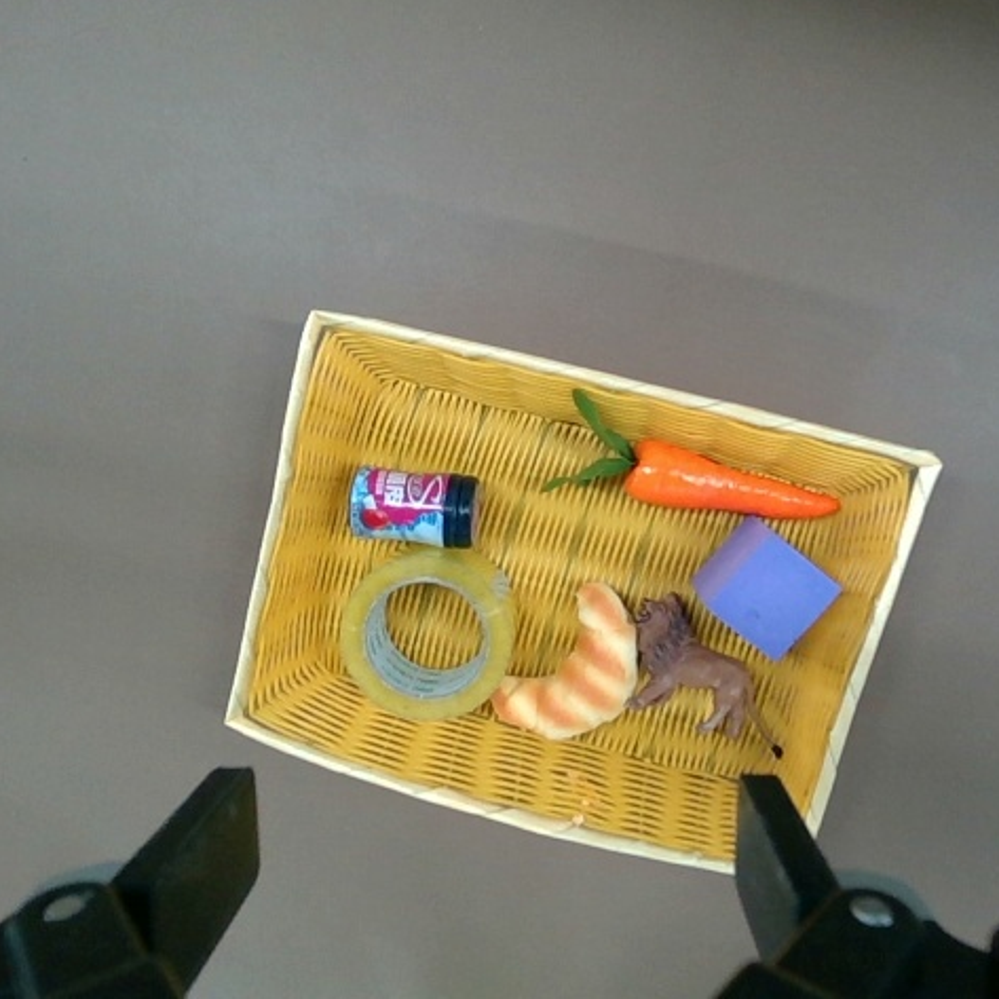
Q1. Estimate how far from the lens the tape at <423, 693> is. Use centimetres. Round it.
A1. 54cm

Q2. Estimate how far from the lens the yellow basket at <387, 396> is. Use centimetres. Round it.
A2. 55cm

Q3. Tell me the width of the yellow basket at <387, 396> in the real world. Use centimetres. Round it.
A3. 38cm

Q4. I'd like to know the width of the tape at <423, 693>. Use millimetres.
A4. 111mm

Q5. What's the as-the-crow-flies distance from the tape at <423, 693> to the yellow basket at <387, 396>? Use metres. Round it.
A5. 0.20m

